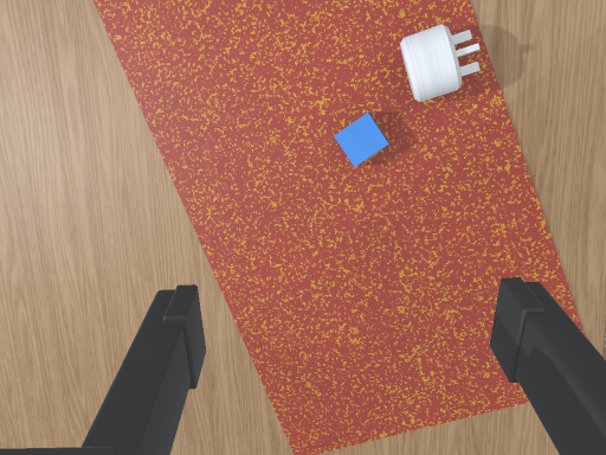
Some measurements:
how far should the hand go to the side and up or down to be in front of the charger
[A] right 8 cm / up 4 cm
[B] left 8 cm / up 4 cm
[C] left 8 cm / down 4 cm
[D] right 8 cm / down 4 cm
[A] right 8 cm / up 4 cm
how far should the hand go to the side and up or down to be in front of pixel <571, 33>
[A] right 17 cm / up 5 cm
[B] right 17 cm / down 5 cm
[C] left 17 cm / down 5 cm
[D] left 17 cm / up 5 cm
[A] right 17 cm / up 5 cm
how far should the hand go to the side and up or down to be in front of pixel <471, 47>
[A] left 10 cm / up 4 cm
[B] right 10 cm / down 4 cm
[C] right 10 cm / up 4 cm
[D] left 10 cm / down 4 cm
[C] right 10 cm / up 4 cm
